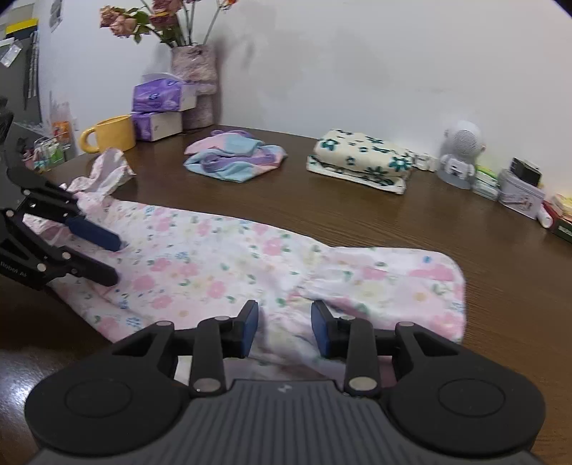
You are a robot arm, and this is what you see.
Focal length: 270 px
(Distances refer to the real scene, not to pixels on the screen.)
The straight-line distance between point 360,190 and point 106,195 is 36.4 centimetres.
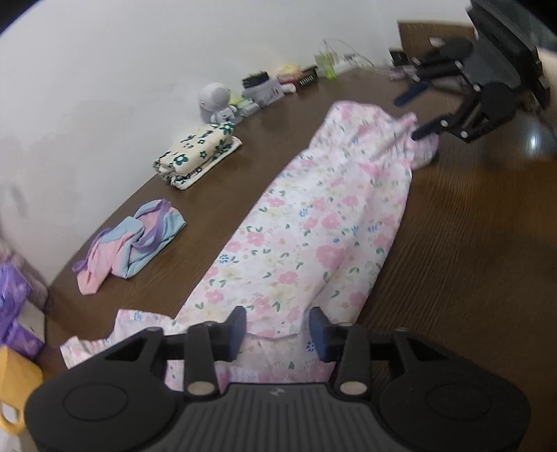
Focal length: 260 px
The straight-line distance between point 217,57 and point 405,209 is 69.1 centimetres.
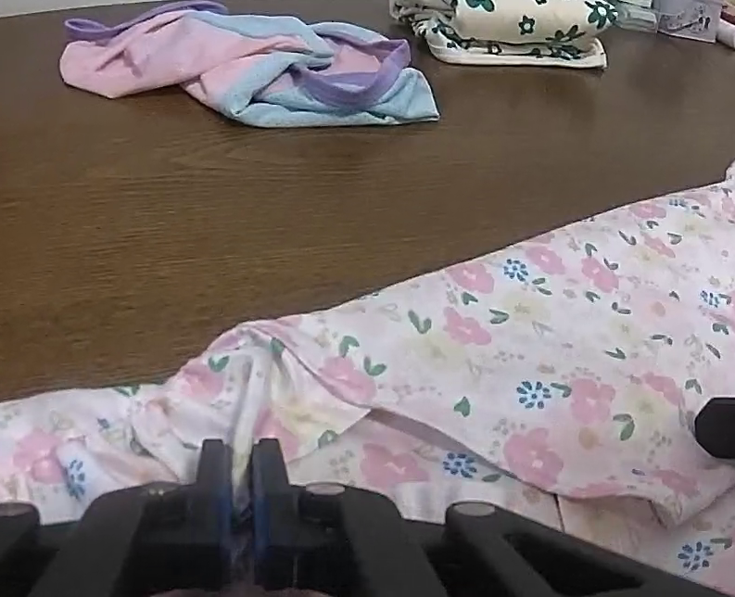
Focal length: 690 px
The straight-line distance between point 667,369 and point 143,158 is 24.6 centimetres.
